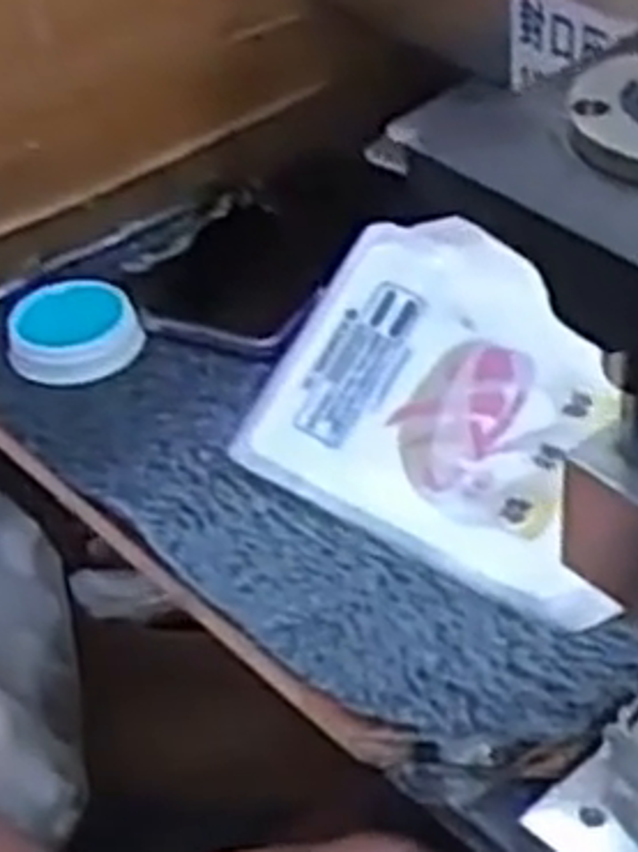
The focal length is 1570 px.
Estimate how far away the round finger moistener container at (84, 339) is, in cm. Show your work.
Endpoints: (5, 332), (146, 332)
Physical size ≈ 6.9 cm
Apparent size = 146 - 5 = 141 px
Depth = focal length × physical size / apparent size = 1570 × 6.9 / 141 = 76.8 cm
